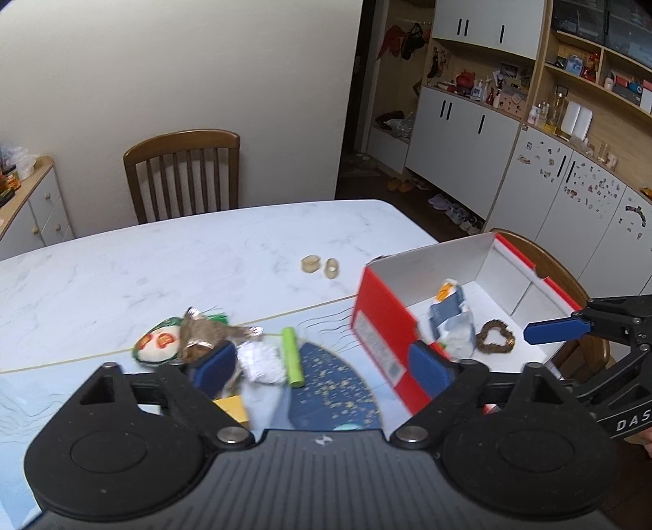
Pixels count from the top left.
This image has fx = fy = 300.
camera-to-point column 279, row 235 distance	0.542 m
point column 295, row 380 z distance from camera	0.315 m
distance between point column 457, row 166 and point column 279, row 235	1.979 m
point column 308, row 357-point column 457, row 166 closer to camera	Point column 308, row 357
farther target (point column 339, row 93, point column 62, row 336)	Point column 339, row 93
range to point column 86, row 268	0.413 m
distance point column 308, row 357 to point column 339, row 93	1.180 m
